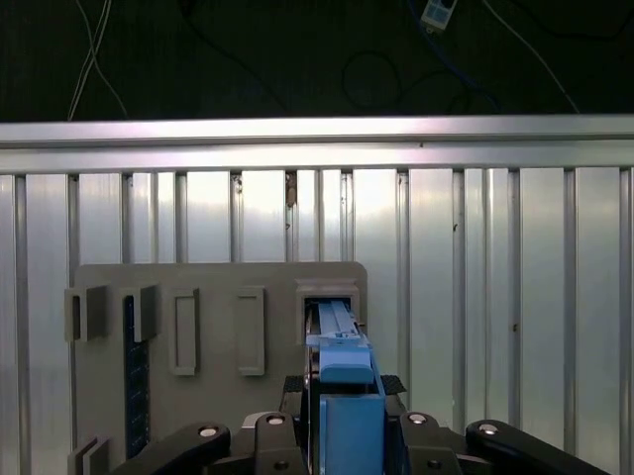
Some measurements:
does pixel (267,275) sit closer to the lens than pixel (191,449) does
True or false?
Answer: False.
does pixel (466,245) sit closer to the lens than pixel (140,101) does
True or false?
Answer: True.
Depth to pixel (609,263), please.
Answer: 28.0 cm.
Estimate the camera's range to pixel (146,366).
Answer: 27.3 cm.
